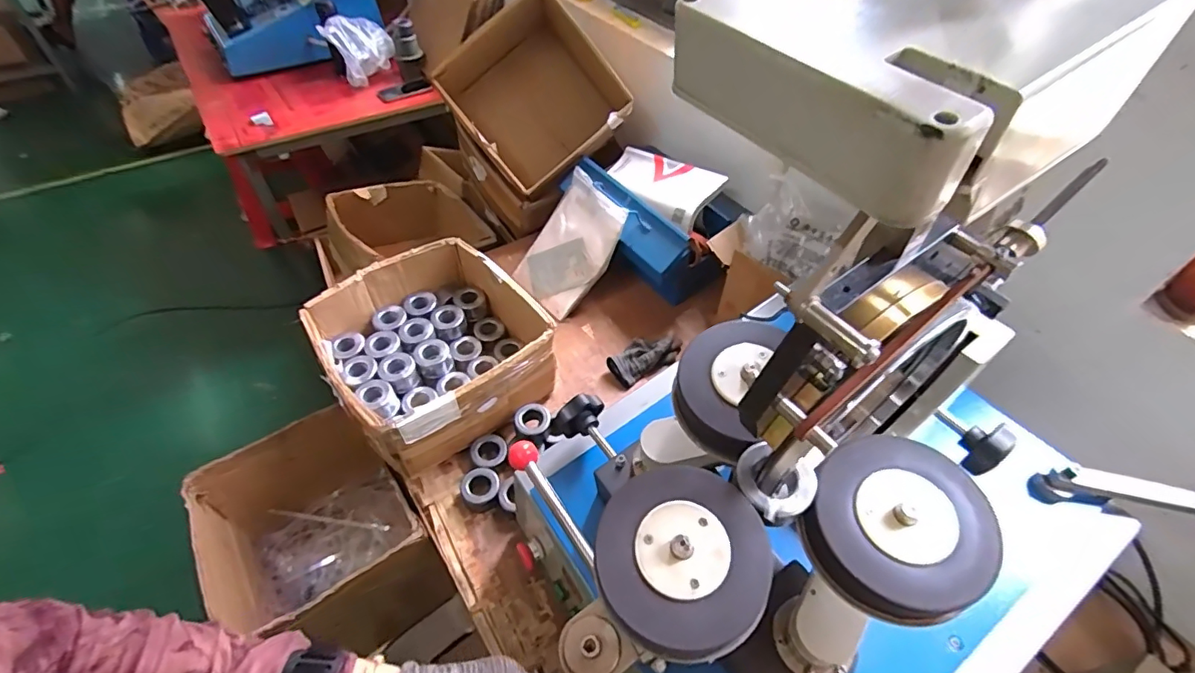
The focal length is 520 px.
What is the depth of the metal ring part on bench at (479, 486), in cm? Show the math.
Endpoints: (459, 486), (499, 486)
Physical span ≈ 6.6 cm
Span in the image = 499 - 459 = 40 px
Depth = focal length · physical span / span in the image = 520 · 6.6 / 40 = 85.8 cm
